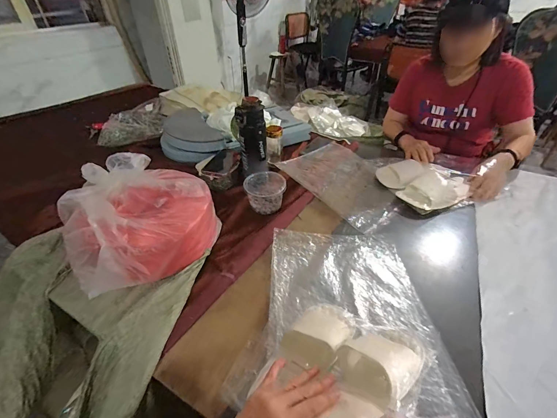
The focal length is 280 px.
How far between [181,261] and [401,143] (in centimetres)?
82.3

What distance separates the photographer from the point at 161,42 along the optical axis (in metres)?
1.77

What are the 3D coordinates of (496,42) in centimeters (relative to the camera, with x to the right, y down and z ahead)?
(64.3, -49.2, 83.0)

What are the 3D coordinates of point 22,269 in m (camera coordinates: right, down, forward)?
(-0.575, 0.135, 0.632)

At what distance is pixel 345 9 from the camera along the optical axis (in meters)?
2.12

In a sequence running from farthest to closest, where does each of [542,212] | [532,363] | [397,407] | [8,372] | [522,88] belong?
[522,88], [542,212], [8,372], [532,363], [397,407]

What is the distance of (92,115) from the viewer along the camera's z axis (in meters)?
1.27

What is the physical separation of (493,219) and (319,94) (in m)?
2.12

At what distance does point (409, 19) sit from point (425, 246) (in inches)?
74.27

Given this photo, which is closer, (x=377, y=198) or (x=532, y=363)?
(x=532, y=363)

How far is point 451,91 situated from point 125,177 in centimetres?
103.3

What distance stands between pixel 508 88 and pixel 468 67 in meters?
0.14

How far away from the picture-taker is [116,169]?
58.8cm

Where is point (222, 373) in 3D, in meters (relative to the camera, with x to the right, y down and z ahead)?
(-0.092, 0.272, 0.466)

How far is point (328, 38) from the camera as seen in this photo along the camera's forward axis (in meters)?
2.35

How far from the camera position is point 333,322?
20.11 inches

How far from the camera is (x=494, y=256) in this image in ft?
2.12

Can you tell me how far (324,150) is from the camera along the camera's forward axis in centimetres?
99.5

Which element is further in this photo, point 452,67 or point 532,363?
point 452,67

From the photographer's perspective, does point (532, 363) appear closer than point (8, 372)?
Yes

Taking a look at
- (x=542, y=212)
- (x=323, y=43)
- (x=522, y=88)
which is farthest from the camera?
(x=323, y=43)

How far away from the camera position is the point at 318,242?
67.8cm

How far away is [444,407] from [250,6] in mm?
2452
